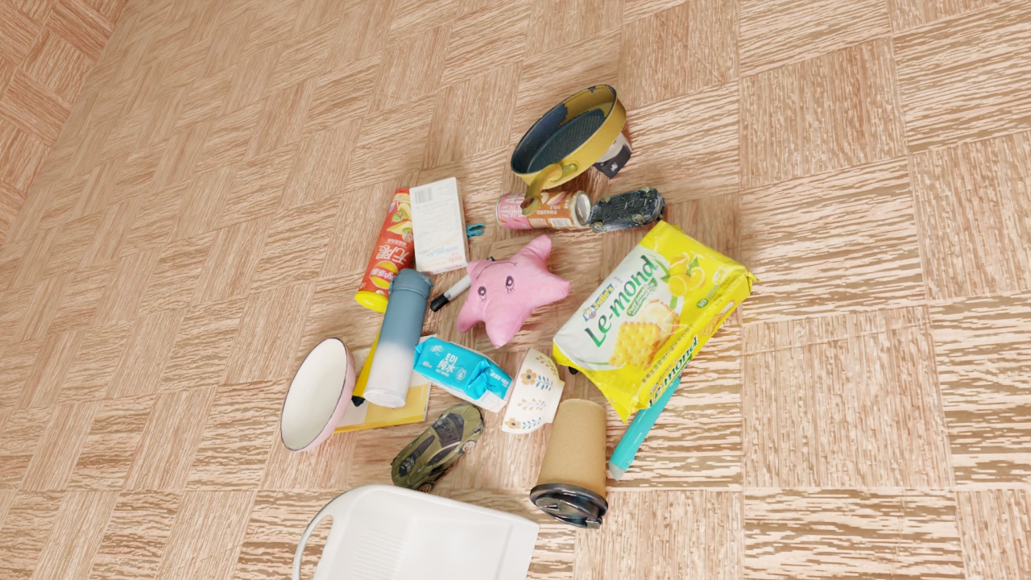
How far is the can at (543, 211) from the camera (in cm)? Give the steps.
Edges: (495, 212), (591, 210)
True span parallel to the image plane ≈ 14.7 cm
Apparent span = √((591 - 495)² + (212 - 210)²) = 96 px
Focal length ≈ 740 px
Depth = focal length · true span / apparent span = 740 · 14.7 / 96 = 113.3 cm
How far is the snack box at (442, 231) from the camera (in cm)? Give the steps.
Edges: (432, 182), (443, 272)
True span parallel to the image plane ≈ 15.1 cm
Apparent span = √((443 - 432)² + (272 - 182)²) = 91 px
Depth = focal length · true span / apparent span = 740 · 15.1 / 91 = 122.8 cm
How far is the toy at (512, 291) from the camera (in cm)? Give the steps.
Edges: (456, 329), (567, 280)
True span parallel to the image plane ≈ 17.6 cm
Apparent span = √((567 - 456)² + (329 - 280)²) = 121 px
Depth = focal length · true span / apparent span = 740 · 17.6 / 121 = 107.6 cm
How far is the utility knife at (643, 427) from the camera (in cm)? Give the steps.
Edges: (678, 376), (615, 480)
True span parallel to the image plane ≈ 14.8 cm
Apparent span = √((678 - 615)² + (480 - 376)²) = 122 px
Depth = focal length · true span / apparent span = 740 · 14.8 / 122 = 89.8 cm
